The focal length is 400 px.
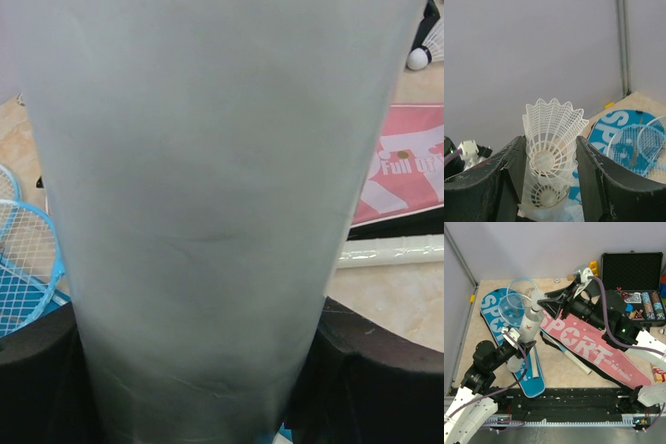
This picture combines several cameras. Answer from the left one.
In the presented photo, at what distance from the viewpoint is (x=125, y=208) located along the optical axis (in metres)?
0.057

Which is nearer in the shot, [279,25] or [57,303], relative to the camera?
[279,25]

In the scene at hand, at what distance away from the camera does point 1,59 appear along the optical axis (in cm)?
57.9

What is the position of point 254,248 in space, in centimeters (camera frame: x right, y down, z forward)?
(0.5, 0.4, 6.1)

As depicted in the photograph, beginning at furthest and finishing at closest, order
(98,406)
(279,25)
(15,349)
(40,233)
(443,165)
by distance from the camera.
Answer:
(40,233), (443,165), (98,406), (15,349), (279,25)

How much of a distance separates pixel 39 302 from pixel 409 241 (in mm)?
370

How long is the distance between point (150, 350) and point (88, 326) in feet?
0.047

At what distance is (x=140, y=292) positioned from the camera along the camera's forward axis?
6.6cm

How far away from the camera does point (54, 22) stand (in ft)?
0.148

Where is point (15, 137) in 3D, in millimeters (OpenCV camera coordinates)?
(-303, -124, 567)

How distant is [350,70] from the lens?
0.165ft

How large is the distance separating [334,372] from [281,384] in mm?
16

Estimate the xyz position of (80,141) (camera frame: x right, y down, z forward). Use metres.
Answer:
(-0.019, -0.011, 0.053)

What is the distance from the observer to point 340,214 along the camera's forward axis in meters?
0.067

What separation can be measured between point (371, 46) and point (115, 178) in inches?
1.45

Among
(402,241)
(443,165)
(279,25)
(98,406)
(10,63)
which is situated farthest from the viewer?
(10,63)

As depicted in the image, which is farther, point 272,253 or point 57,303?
point 57,303

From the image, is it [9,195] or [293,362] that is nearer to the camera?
[293,362]

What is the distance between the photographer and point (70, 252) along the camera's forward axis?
0.068m

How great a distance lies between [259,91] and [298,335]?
5.1 centimetres

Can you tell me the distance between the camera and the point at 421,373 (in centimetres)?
5.4

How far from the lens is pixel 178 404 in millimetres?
82

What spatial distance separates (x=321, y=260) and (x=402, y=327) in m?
0.345
